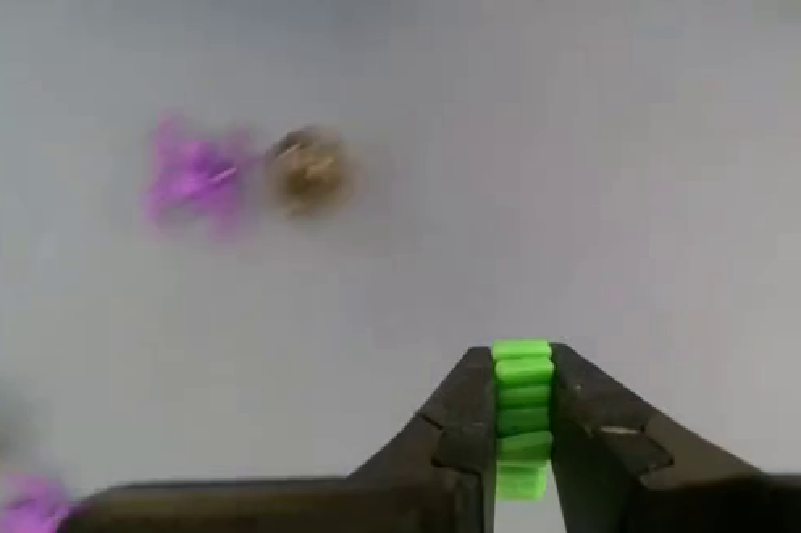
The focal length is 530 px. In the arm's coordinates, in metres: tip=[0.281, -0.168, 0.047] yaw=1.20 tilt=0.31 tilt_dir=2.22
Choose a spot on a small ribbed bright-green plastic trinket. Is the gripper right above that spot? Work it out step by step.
Small ribbed bright-green plastic trinket: at (519, 417)
Spot straight below the gripper: (515, 380)
Offset right in the picture ≈ -0.004 m
Offset up in the picture ≈ -0.003 m
Picture right, in the arm's axes = (cos(yaw), sin(yaw)) = (cos(1.20), sin(1.20)) = (0.362, 0.932)
Picture up, in the arm's axes = (-sin(yaw), cos(yaw)) = (-0.932, 0.362)
Move = offset right · picture right + offset up · picture up = -0.004 · (0.362, 0.932) + (-0.003) · (-0.932, 0.362) = (0.001, -0.005) m
Target = tip + move = (0.281, -0.168) + (0.001, -0.005) = (0.282, -0.173) m
Length of the move = √(0.001² + (-0.005)²) = 0.005 m
Lined up (within 0.02 m)? 0.005 < 0.02, so yes
